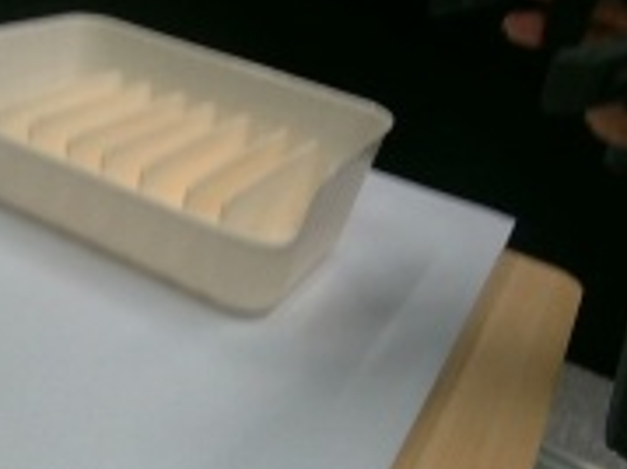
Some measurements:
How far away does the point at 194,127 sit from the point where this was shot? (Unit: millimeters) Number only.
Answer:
484
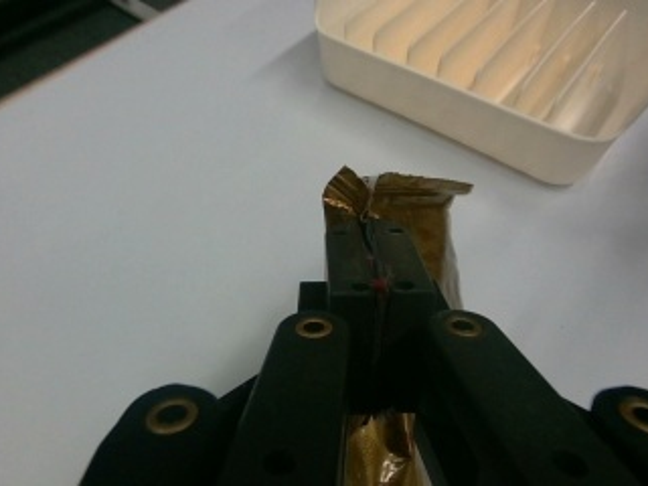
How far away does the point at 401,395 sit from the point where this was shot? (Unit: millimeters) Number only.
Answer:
81
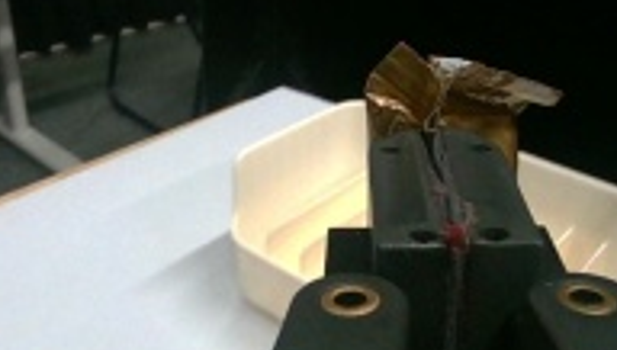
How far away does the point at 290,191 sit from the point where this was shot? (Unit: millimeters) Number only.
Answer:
451
